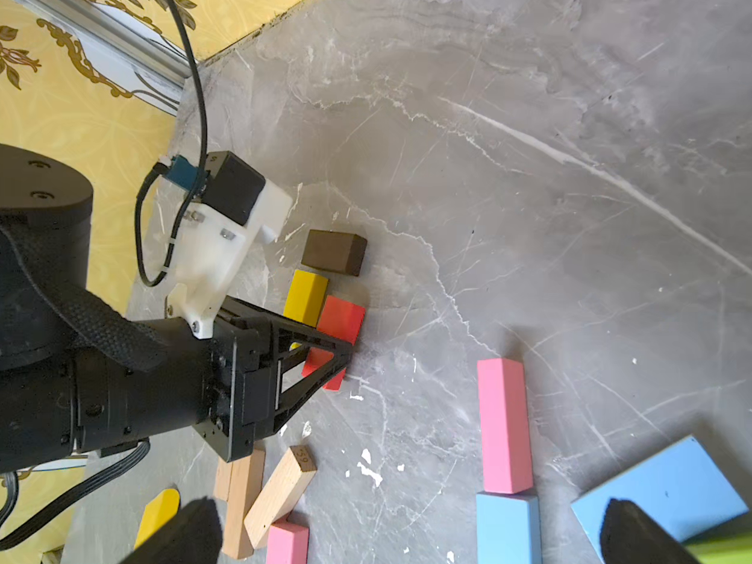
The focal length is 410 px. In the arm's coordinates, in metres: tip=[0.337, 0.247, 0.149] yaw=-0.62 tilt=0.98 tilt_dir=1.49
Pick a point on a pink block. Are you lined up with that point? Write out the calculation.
Pink block: at (507, 467)
Spot straight below the gripper: (577, 479)
Error right in the image ~ -0.023 m
Error up in the image ~ 0.006 m
Image right, in the arm's axes = (cos(yaw), sin(yaw)) = (cos(-0.62), sin(-0.62)) = (0.814, -0.581)
Image up, in the arm's axes = (-sin(yaw), cos(yaw)) = (0.581, 0.814)
Move = error right * image right + error up * image up = -0.023 * (0.814, -0.581) + 0.006 * (0.581, 0.814) = (-0.015, 0.018) m
Target = tip + move = (0.337, 0.247) + (-0.015, 0.018) = (0.322, 0.265) m
Length of the move = sqrt((-0.015)**2 + 0.018**2) = 0.023 m
Lined up (within 0.02 m)? 0.023 >= 0.02, so no
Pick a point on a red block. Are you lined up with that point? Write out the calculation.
Red block: at (343, 316)
Spot straight below the gripper: (577, 479)
Error right in the image ~ -0.149 m
Error up in the image ~ 0.098 m
Image right, in the arm's axes = (cos(yaw), sin(yaw)) = (cos(-0.62), sin(-0.62)) = (0.814, -0.581)
Image up, in the arm's axes = (-sin(yaw), cos(yaw)) = (0.581, 0.814)
Move = error right * image right + error up * image up = -0.149 * (0.814, -0.581) + 0.098 * (0.581, 0.814) = (-0.064, 0.166) m
Target = tip + move = (0.337, 0.247) + (-0.064, 0.166) = (0.273, 0.413) m
Length of the move = sqrt((-0.064)**2 + 0.166**2) = 0.178 m
Lined up (within 0.02 m)? 0.178 >= 0.02, so no
